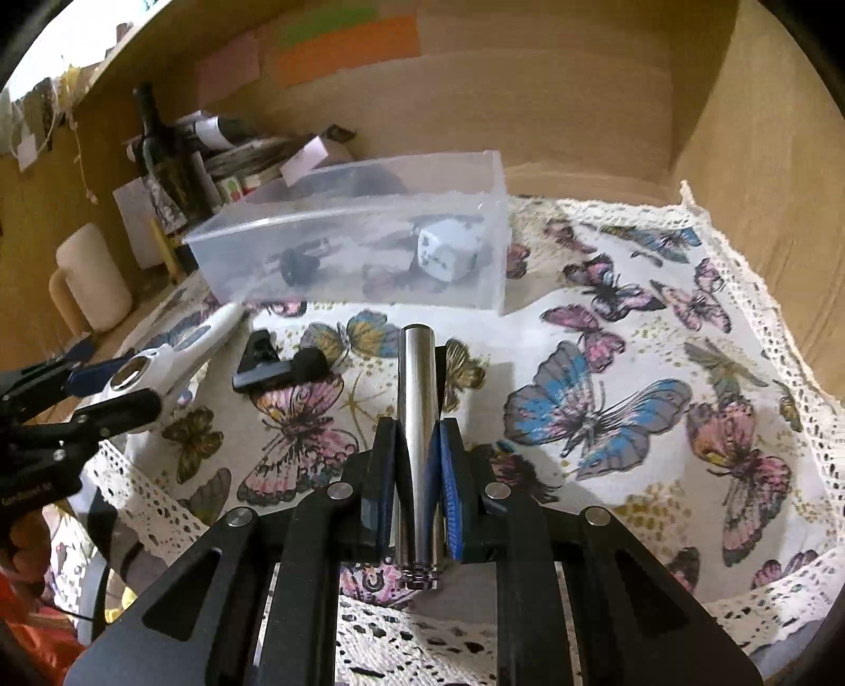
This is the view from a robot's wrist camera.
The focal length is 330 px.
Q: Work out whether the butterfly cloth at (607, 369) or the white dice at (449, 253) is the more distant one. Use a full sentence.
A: Between the butterfly cloth at (607, 369) and the white dice at (449, 253), the greater distance from the camera belongs to the white dice.
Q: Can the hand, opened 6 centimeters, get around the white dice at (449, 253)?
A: yes
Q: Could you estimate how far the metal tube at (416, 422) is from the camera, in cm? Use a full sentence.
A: The range from the camera to the metal tube at (416, 422) is 11.4 centimeters.
